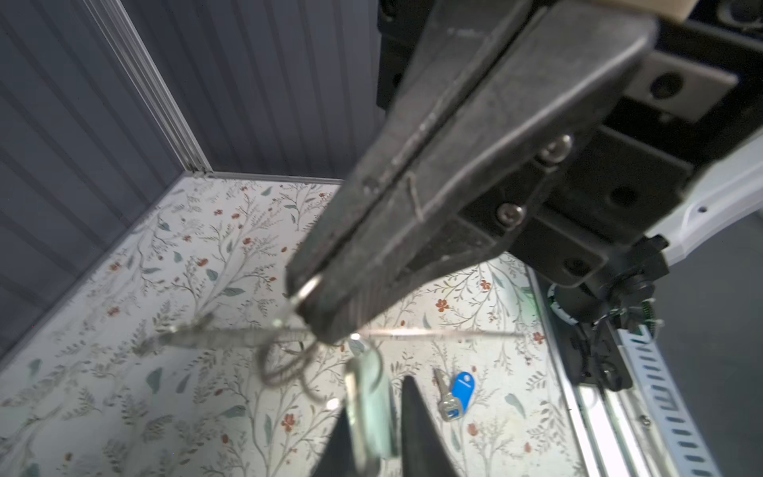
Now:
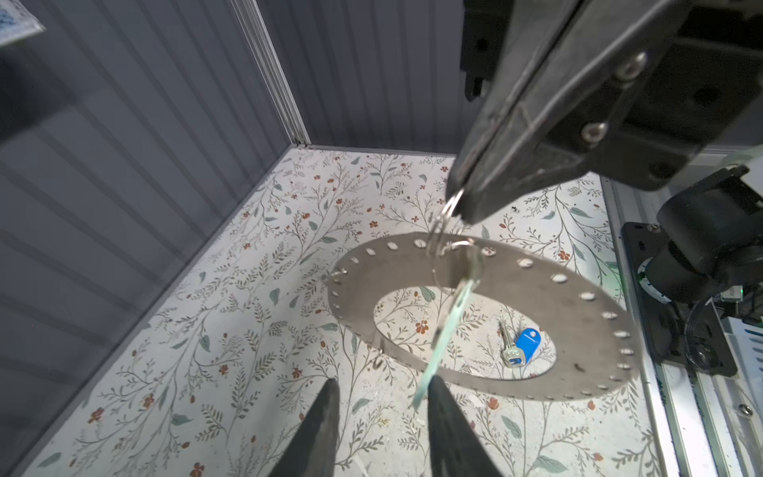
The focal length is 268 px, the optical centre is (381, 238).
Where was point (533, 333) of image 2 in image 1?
[467, 377]
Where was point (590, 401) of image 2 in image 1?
[526, 443]
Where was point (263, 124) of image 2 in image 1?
[140, 148]
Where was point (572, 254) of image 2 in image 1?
[492, 282]
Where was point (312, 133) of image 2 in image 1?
[212, 158]
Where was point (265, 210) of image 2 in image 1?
[144, 259]
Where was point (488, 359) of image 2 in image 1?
hidden
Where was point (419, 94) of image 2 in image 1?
[333, 121]
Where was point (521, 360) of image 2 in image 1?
[458, 411]
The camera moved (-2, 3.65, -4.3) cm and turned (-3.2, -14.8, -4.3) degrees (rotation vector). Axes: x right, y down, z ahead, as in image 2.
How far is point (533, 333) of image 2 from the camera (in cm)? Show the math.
Same point in image 1: (467, 377)
Lens distortion: small, but non-square pixels can throw off triangulation
Depth by eye: about 33.3 cm
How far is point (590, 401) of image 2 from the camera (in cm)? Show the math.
Same point in image 1: (526, 443)
Lens distortion: small, but non-square pixels can throw off triangulation
Depth by eye: about 29.4 cm
